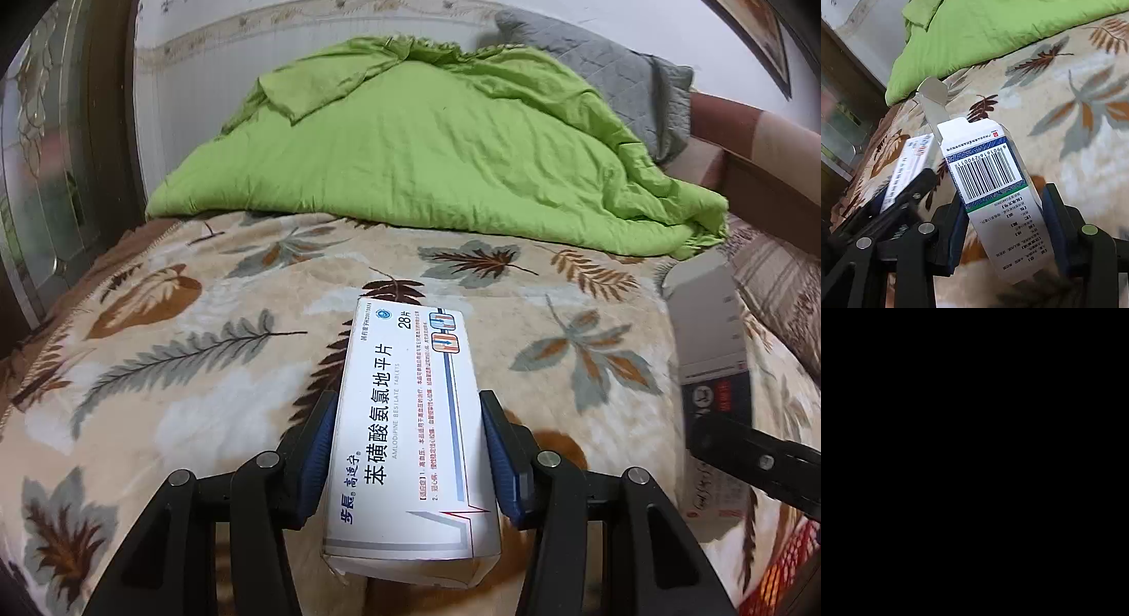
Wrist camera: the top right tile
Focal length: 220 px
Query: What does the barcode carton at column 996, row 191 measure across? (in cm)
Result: around 3.5 centimeters
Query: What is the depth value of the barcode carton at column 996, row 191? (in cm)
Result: around 10.2 centimeters
